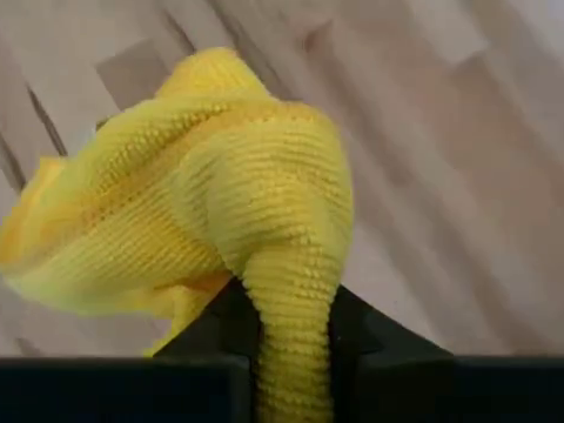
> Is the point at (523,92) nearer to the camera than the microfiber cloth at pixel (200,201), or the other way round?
the microfiber cloth at pixel (200,201)
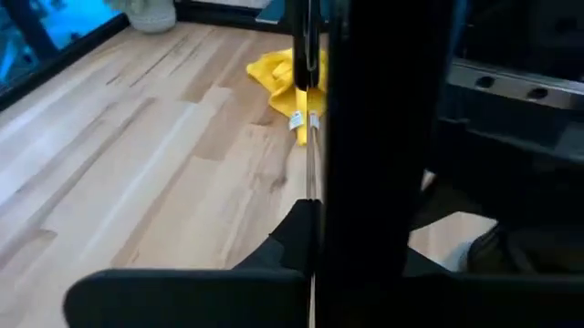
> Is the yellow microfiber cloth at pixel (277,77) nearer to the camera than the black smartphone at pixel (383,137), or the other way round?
the black smartphone
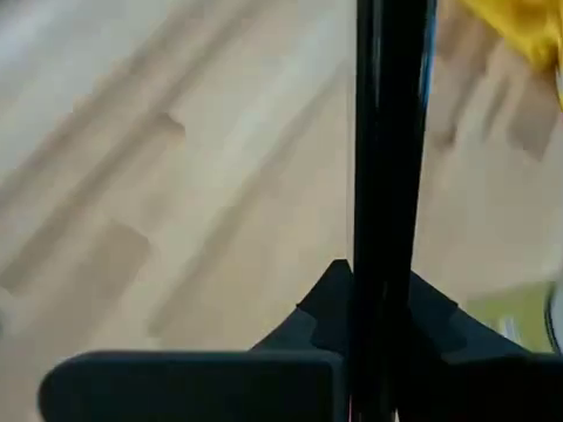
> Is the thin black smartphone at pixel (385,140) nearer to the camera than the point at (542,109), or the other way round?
the thin black smartphone at pixel (385,140)
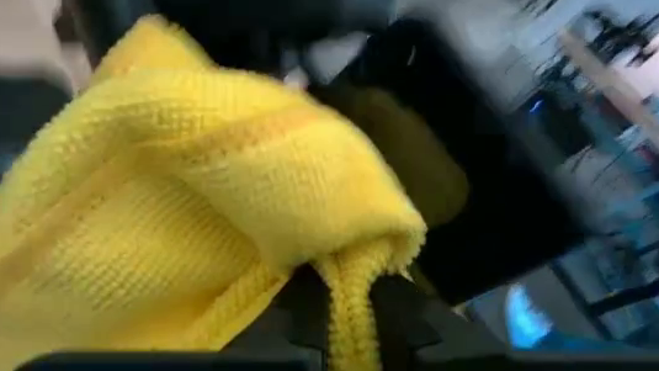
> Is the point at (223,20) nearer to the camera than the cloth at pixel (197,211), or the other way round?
the cloth at pixel (197,211)
